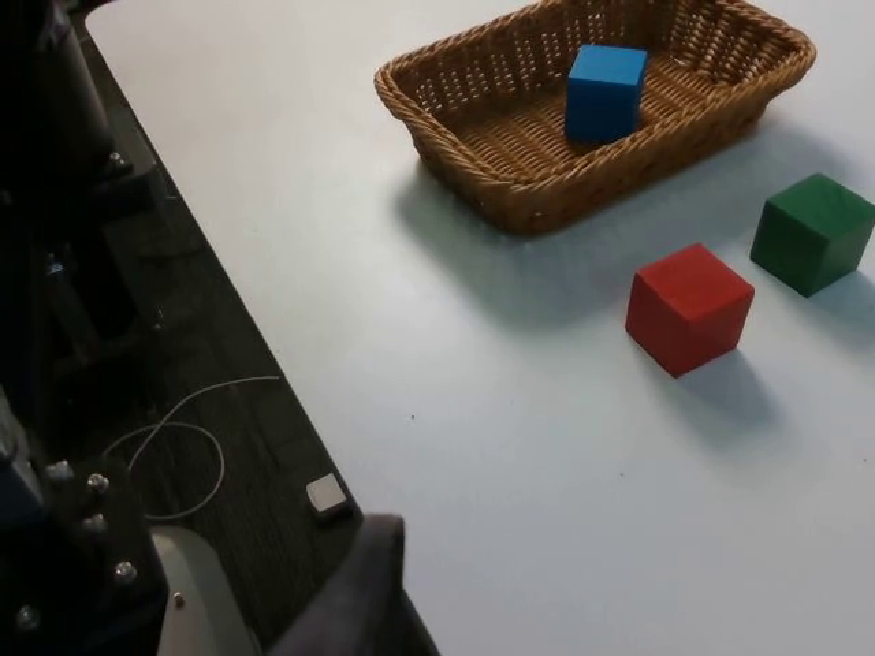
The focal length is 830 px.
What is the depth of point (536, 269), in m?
0.569
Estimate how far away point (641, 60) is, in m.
0.618
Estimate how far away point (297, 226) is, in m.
0.612
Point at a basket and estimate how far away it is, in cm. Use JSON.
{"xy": [521, 192], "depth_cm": 52.7}
